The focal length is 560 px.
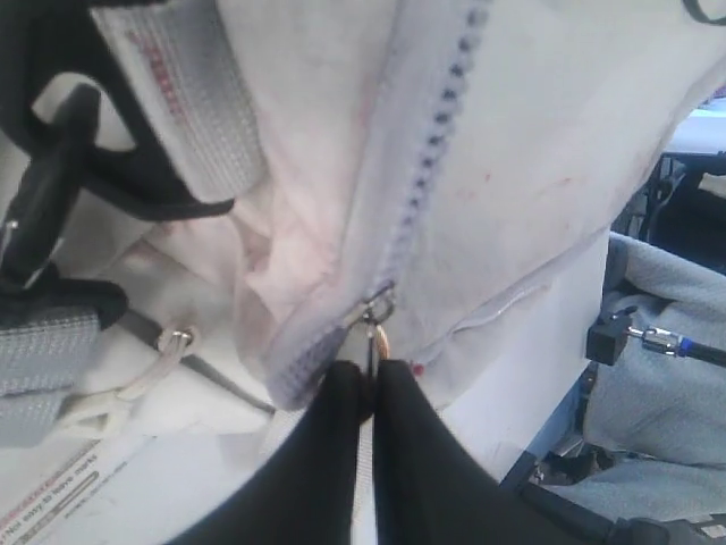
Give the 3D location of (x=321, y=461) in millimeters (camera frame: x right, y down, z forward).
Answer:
(-6, 30, 78)

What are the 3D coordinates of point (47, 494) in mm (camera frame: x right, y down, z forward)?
(-101, 79, 181)

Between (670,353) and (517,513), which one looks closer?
(517,513)

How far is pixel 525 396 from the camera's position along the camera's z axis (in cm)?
56.0

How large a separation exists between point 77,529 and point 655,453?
0.728 m

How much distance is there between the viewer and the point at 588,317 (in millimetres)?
698

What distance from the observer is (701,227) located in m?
2.597

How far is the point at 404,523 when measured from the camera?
0.067m

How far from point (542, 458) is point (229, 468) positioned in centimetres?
49.5

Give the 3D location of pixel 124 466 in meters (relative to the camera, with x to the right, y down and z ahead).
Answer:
(-0.085, 0.078, 0.201)

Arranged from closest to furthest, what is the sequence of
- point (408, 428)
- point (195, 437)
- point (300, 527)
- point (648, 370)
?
point (300, 527) < point (408, 428) < point (195, 437) < point (648, 370)

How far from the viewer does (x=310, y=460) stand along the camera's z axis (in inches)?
3.07

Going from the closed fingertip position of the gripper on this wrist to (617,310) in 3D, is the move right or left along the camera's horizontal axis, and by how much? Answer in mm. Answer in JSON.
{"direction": "right", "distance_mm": 344}

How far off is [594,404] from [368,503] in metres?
0.505

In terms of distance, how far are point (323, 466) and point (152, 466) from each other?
165mm

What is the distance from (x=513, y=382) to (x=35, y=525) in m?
0.425

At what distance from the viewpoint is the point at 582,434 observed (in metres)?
0.767

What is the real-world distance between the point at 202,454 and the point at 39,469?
0.216ft

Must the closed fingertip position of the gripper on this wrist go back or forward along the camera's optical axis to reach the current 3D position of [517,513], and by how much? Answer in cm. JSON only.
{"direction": "back", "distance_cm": 5.2}

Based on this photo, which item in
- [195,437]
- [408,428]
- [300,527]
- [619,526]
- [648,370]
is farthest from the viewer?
[648,370]

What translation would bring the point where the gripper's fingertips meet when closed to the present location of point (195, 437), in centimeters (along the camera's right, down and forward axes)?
(-6.9, 4.5, 10.7)

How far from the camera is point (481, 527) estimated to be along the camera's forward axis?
63 mm

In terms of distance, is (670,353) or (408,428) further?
(670,353)

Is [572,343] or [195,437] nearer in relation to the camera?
[195,437]

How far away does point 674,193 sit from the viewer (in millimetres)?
2685

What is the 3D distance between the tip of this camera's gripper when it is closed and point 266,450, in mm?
156

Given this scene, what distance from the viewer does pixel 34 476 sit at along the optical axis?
0.179 metres
